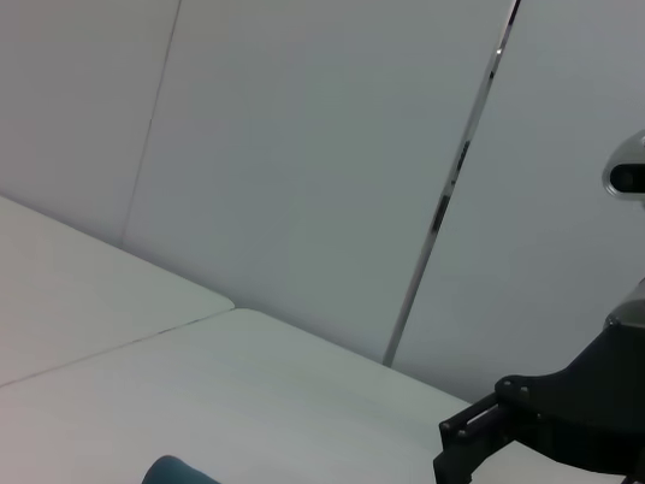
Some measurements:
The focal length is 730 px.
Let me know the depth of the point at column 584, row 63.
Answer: 72.4 cm
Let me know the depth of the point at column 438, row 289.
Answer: 80.9 cm
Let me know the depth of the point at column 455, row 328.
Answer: 80.8 cm
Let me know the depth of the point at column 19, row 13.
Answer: 97.0 cm
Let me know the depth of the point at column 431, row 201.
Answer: 79.9 cm
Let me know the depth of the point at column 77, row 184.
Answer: 97.5 cm
